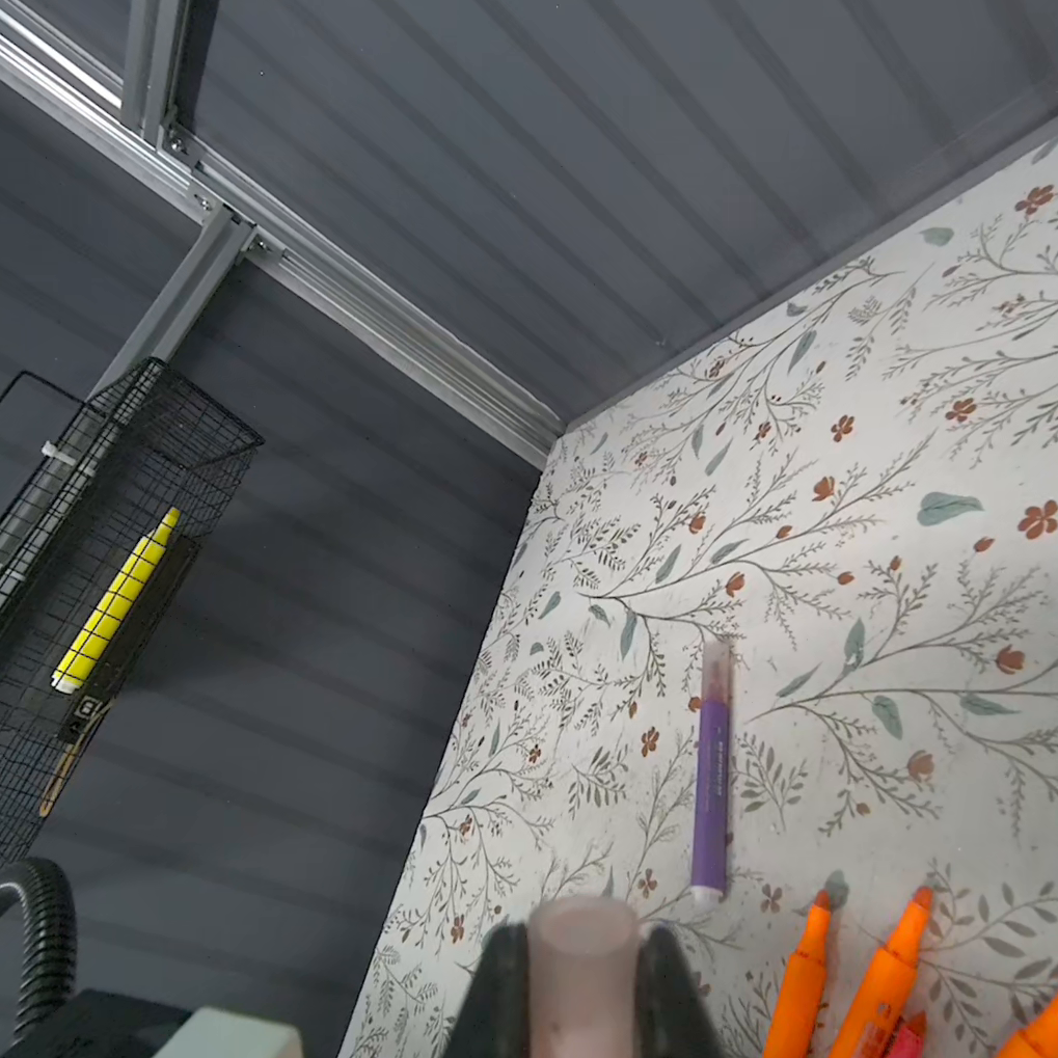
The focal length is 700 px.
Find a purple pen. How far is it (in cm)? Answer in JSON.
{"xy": [716, 660], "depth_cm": 40.1}
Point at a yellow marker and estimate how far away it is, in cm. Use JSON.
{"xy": [141, 562], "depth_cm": 44.9}
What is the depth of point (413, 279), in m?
0.703
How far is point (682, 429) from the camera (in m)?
0.574
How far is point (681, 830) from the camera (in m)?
0.377
